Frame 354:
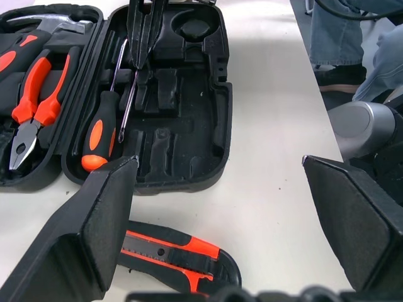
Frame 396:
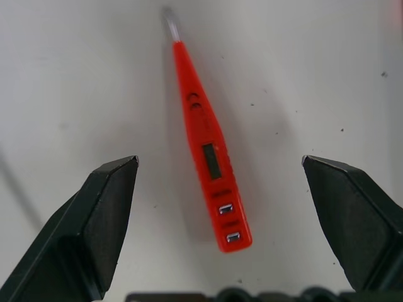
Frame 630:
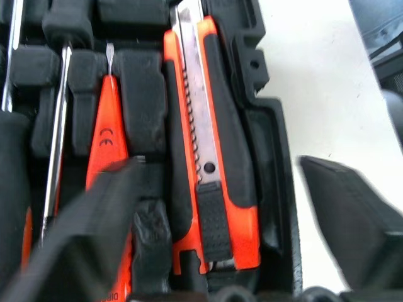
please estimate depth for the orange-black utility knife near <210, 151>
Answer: 11.1 cm from the camera.
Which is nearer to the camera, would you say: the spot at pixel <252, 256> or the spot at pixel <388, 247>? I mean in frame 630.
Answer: The spot at pixel <388, 247> is closer to the camera.
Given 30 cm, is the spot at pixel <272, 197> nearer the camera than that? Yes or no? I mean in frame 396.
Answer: Yes.
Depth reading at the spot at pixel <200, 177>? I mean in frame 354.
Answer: Depth: 19.1 cm.
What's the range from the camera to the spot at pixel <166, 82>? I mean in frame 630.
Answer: Estimated at 12.1 cm.
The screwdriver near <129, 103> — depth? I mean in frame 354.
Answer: 23.9 cm.
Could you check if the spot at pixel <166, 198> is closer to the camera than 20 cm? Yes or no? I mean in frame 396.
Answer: Yes.
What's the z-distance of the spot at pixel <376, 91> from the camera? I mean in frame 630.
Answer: It's about 17.1 cm away.
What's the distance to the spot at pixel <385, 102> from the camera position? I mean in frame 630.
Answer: The spot at pixel <385, 102> sits about 16.9 cm away.
